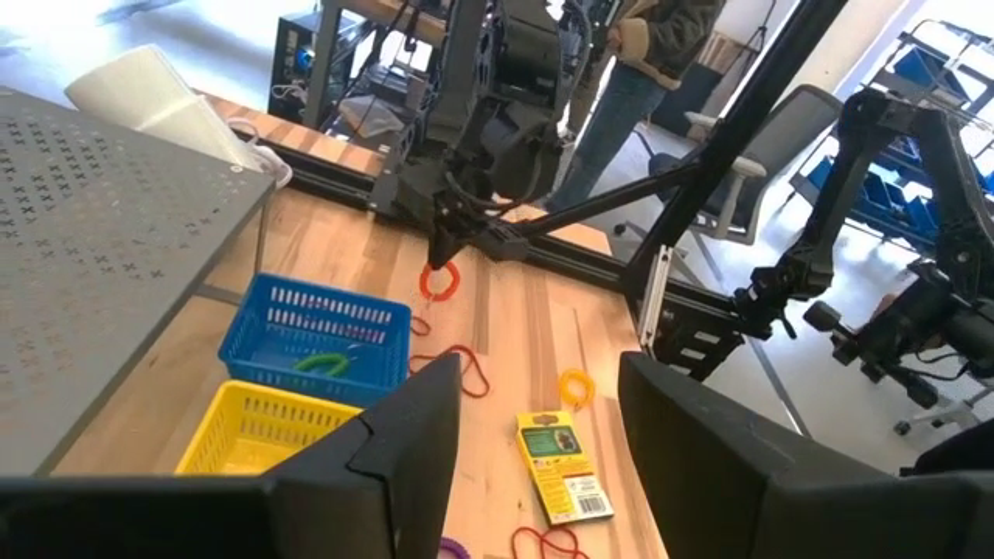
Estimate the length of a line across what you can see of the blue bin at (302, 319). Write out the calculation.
True size ≈ 15.3 cm
Edge pixels: (234, 321), (406, 361)
Size in pixels = √((406 - 234)² + (361 - 321)²) = 177 px
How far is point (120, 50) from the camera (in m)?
2.392
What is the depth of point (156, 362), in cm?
43.2
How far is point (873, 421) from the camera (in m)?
2.566
